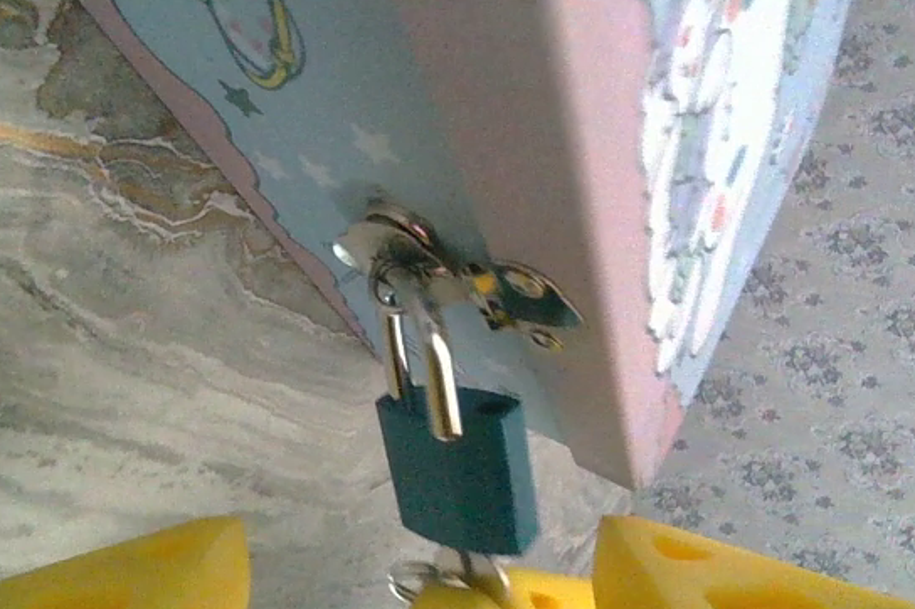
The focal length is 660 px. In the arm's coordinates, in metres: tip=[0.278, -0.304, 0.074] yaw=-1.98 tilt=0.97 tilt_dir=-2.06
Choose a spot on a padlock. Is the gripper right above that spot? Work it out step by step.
Padlock: at (456, 446)
Spot straight below the gripper: (156, 406)
Error right in the image ≈ 0.014 m
Error up in the image ≈ 0.008 m, ignoring height (the point only appears below the landing spot because of the viewpoint)
Image right, in the arm's axes = (cos(yaw), sin(yaw)) = (cos(-1.98), sin(-1.98)) = (-0.398, -0.917)
Image up, in the arm's axes = (-sin(yaw), cos(yaw)) = (0.917, -0.398)
Move = error right × image right + error up × image up = 0.014 × (-0.398, -0.917) + 0.008 × (0.917, -0.398) = (0.002, -0.016) m
New position = tip + move = (0.278, -0.304) + (0.002, -0.016) = (0.280, -0.320) m
Length of the move = √(0.002² + (-0.016)²) = 0.016 m
Lined up (within 0.02 m)? 0.016 < 0.02, so yes
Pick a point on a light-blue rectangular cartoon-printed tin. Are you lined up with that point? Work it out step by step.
Light-blue rectangular cartoon-printed tin: at (616, 52)
Spot straight below the gripper: (156, 406)
Error right in the image ≈ 0.007 m
Error up in the image ≈ 0.067 m
Image right, in the arm's axes = (cos(yaw), sin(yaw)) = (cos(-1.98), sin(-1.98)) = (-0.398, -0.917)
Image up, in the arm's axes = (-sin(yaw), cos(yaw)) = (0.917, -0.398)
Move = error right × image right + error up × image up = 0.007 × (-0.398, -0.917) + 0.067 × (0.917, -0.398) = (0.059, -0.033) m
New position = tip + move = (0.278, -0.304) + (0.059, -0.033) = (0.337, -0.337) m
Length of the move = √(0.059² + (-0.033)²) = 0.068 m
Lined up (within 0.02 m)? 0.068 ≥ 0.02, so no
